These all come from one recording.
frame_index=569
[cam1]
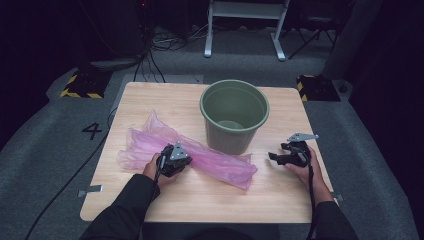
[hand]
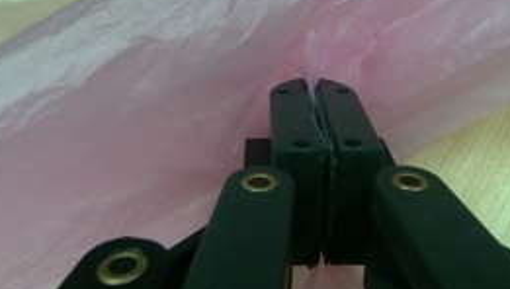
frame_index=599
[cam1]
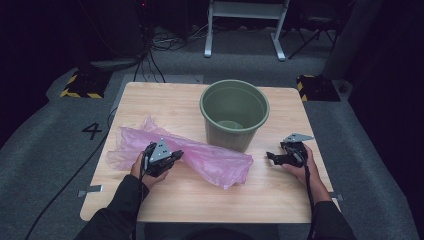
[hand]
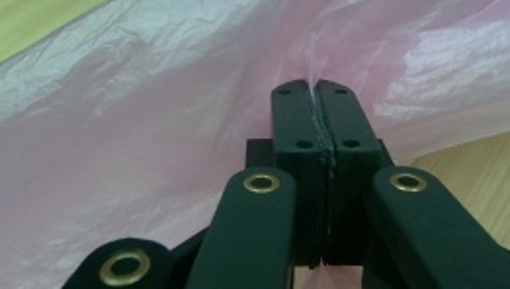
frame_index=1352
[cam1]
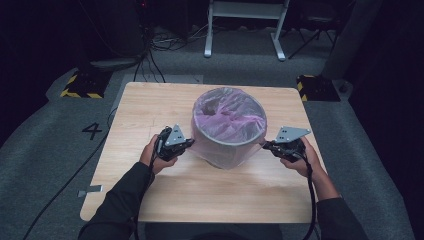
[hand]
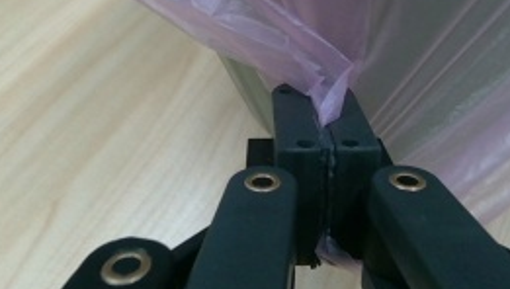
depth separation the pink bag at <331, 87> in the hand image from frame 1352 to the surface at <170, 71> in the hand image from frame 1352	139mm
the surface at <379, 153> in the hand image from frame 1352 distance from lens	85mm
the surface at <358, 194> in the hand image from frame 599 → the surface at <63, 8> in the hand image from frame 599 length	264mm
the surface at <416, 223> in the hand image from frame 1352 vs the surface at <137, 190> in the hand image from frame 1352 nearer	The surface at <416, 223> in the hand image from frame 1352
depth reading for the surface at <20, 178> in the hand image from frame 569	115mm
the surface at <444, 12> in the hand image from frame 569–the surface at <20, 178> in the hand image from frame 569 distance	120mm
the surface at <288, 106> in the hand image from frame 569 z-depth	94mm
